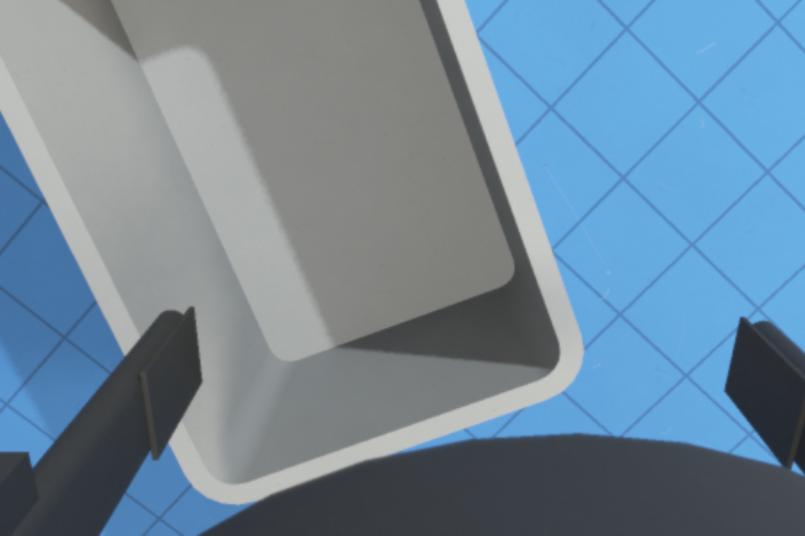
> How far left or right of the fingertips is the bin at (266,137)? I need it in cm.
Left: 5.5 centimeters
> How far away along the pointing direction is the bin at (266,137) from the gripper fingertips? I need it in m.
0.078 meters
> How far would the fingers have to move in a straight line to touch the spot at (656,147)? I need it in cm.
10.5 centimeters
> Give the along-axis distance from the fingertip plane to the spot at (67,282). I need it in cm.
7.4 centimeters
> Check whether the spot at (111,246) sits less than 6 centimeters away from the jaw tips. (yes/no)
No
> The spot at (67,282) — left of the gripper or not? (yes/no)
Yes
